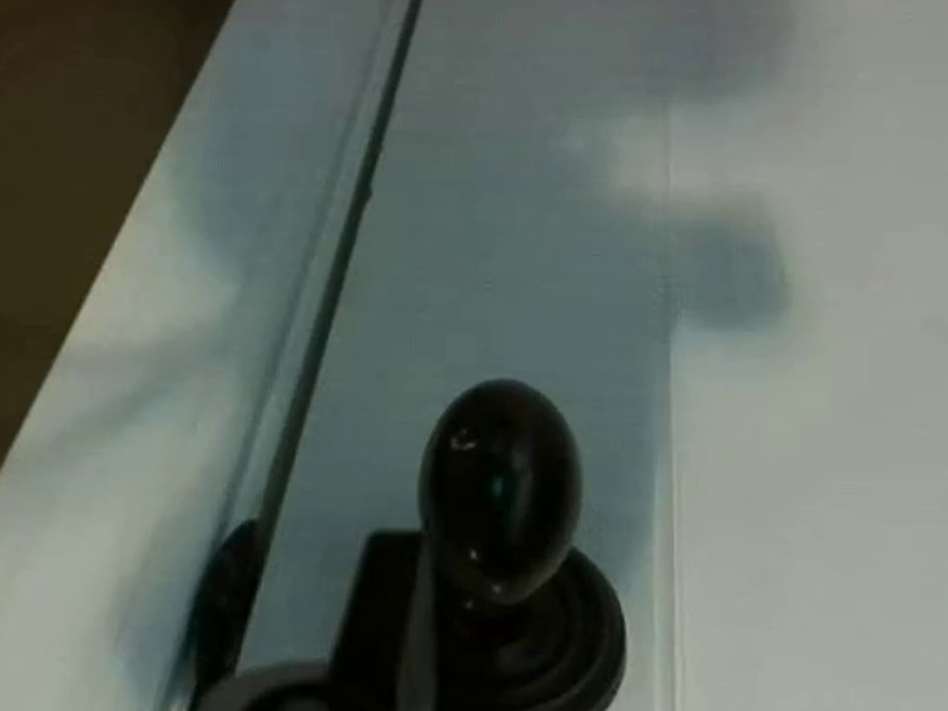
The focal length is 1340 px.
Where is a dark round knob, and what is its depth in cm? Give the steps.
Location: (497, 468)
Edge pixels: (500, 381), (500, 605)
Apparent span = 605 − 381 = 224 px
Actual span ≈ 4.9 cm
Distance = focal length × actual span / apparent span = 1340 × 4.9 / 224 = 29.3 cm
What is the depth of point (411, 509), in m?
0.347
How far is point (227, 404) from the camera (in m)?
0.365
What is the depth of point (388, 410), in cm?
37.0
